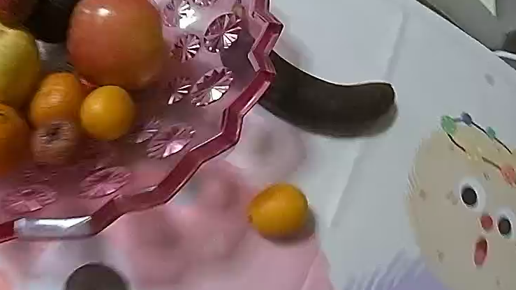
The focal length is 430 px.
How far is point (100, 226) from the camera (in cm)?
18.9
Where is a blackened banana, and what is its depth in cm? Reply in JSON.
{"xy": [333, 99], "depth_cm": 28.4}
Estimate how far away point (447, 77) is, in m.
0.349
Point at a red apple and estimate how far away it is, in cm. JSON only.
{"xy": [115, 37], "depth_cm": 22.6}
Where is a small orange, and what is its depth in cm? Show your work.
Position in the image: (277, 210)
Edge pixels: (248, 211), (307, 211)
Size in pixels = 307 - 248 = 59 px
True size ≈ 3.6 cm
Distance = focal length × true size / size in pixels = 430 × 3.6 / 59 = 26.2 cm
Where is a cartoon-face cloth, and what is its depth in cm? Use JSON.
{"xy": [484, 226], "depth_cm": 31.3}
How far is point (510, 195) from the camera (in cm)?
32.8
